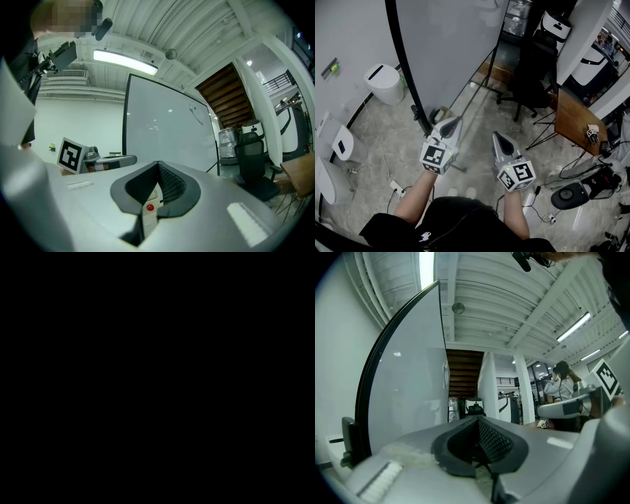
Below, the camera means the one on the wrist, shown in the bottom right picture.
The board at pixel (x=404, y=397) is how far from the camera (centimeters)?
17.2 centimeters

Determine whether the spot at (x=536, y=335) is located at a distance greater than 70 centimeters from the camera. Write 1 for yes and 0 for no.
1

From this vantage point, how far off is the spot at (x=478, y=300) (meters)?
1.123 meters

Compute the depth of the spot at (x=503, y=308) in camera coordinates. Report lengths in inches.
48.9 inches

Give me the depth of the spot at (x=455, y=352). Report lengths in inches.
90.2 inches

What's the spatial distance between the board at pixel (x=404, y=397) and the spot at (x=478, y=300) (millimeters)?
1803 millimeters

